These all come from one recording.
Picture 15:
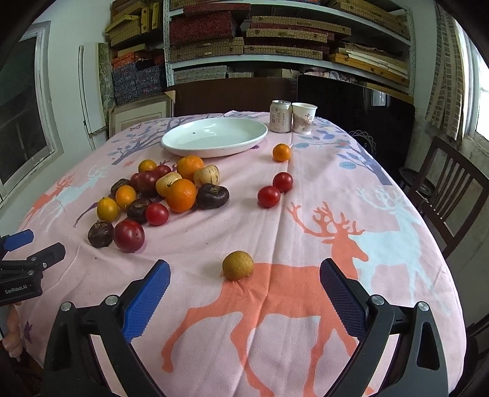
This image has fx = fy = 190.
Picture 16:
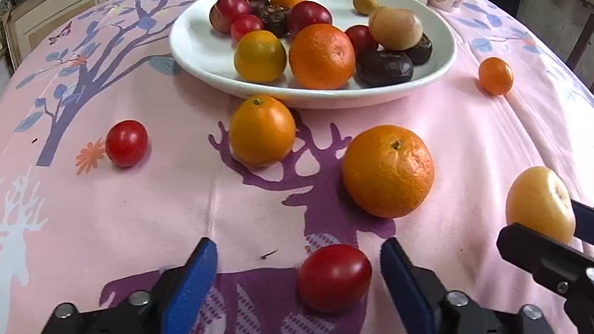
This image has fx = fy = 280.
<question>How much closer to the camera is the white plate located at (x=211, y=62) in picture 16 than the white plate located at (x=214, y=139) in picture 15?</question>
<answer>243 mm</answer>
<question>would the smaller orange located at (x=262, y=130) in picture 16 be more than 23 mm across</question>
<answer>yes</answer>
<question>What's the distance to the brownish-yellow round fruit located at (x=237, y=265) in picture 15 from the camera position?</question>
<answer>163 mm</answer>
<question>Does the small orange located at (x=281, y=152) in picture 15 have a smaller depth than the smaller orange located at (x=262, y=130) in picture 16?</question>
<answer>no</answer>
